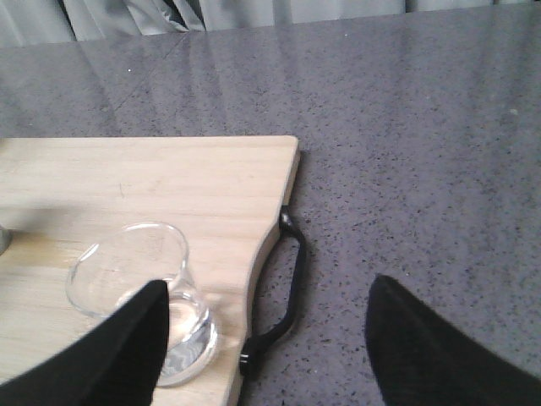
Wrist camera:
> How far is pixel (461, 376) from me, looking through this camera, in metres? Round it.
It's about 0.07 metres away.
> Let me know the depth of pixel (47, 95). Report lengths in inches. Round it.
Pixel (47, 95) sits about 21 inches away.
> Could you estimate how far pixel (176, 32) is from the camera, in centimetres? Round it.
Roughly 65 centimetres.
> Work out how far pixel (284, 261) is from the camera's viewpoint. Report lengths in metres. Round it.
Roughly 0.26 metres from the viewpoint.
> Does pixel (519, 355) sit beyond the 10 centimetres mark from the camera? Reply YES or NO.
YES.
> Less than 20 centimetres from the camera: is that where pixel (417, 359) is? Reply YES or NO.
YES.
